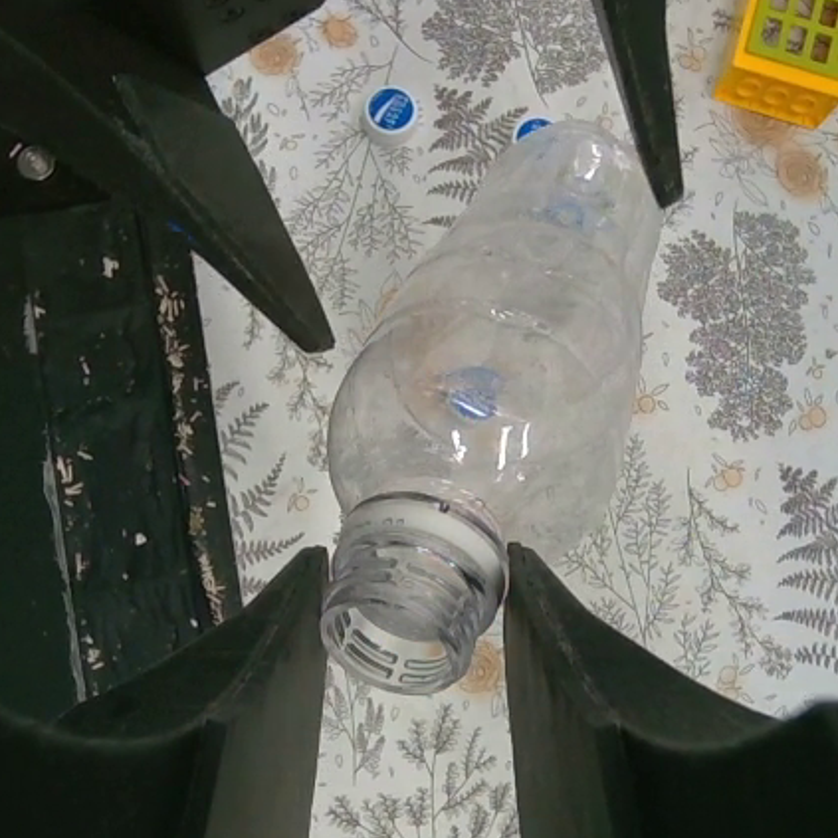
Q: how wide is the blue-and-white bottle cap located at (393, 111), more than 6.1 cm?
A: No
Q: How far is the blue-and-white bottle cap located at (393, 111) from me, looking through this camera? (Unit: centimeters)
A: 42 cm
